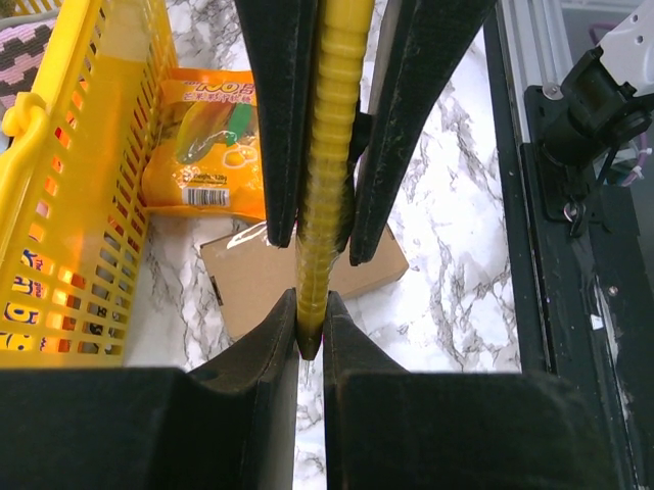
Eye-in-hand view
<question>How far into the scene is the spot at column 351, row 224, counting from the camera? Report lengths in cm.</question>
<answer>9.5 cm.</answer>
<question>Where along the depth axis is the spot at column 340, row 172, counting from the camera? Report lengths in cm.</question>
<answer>8.4 cm.</answer>
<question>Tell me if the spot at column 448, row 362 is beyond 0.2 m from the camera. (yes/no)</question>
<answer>Yes.</answer>
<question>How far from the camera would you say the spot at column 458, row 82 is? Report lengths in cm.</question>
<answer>54.0 cm.</answer>
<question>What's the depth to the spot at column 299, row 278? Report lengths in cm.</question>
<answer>10.7 cm.</answer>
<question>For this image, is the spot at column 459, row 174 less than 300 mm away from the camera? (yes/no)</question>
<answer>No.</answer>
